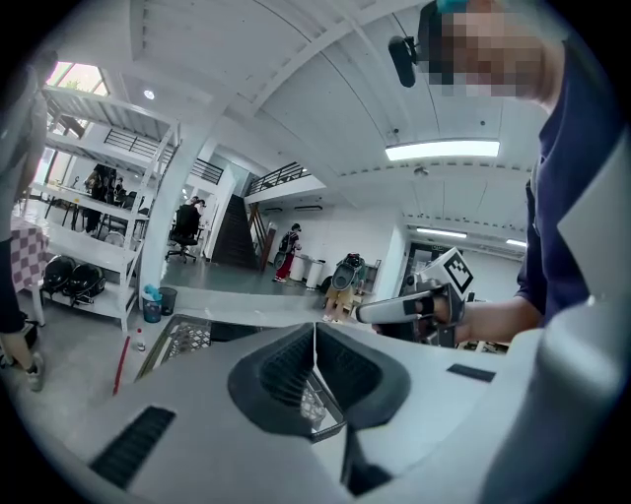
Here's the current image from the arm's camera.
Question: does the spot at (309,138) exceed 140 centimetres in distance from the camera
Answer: yes

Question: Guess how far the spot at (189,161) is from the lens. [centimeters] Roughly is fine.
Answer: 118

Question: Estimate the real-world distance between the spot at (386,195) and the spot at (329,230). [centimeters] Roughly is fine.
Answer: 185

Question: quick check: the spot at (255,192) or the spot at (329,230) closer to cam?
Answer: spot at (329,230)

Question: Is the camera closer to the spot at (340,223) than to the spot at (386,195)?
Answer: no

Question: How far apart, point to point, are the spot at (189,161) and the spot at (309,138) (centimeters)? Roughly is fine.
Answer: 171

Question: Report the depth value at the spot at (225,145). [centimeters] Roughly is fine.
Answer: 550

